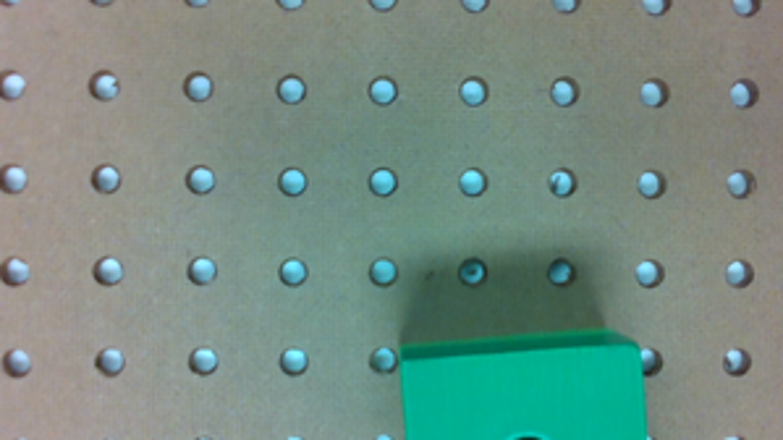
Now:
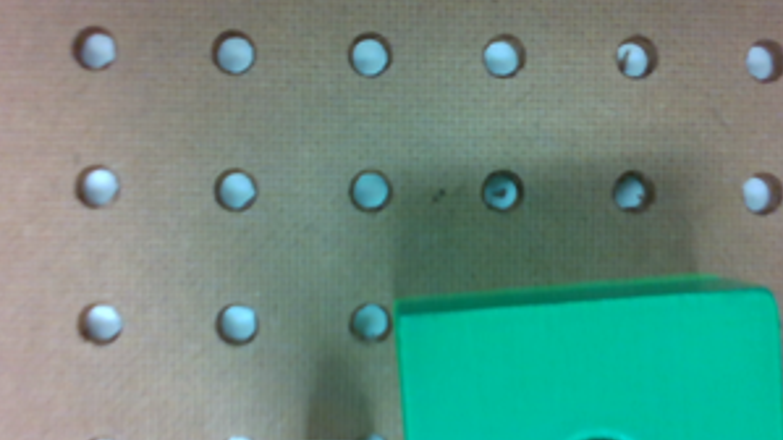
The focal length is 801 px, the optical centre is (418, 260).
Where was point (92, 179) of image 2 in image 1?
[199, 265]
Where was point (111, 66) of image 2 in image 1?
[211, 192]
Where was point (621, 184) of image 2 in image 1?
[554, 266]
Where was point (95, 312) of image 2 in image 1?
[200, 353]
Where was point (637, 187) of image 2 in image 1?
[566, 268]
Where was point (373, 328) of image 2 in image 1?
[385, 363]
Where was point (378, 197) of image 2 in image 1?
[388, 276]
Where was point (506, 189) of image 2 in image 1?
[476, 269]
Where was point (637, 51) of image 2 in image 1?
[564, 177]
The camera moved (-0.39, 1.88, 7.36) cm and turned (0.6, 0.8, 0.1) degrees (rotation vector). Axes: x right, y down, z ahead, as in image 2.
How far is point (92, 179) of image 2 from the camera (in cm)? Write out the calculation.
Match in image 1: (199, 265)
Lens distortion: small
With the camera's turn undone = (199, 265) rotated by (-0.6, -0.8, -0.1) degrees = (187, 274)
Disparity in x = 187 - 92 = 95 px
Pixels from centre = 187 - 418 = -231 px
Depth = (focal length × move right - pixels from centre × move ahead) / disparity = (801 × (-0.39) - (-231) × 7.36) / 95 = (-312.39 - (-1700.16)) / 95 = 1387.77 / 95 = 14.6 cm
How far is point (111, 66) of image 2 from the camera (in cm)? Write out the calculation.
Match in image 1: (211, 192)
Lens distortion: small
With the camera's turn undone = (211, 192) rotated by (-0.6, -0.8, -0.1) degrees = (199, 201)
Disparity in y = 201 - 66 = 135 px
Pixels from centre = 201 - 260 = -59 px
Depth = (focal length × move down - pixels from centre × move ahead) / disparity = (801 × 1.88 - (-59) × 7.36) / 135 = (1505.88 - (-434.24)) / 135 = 1940.12 / 135 = 14.4 cm
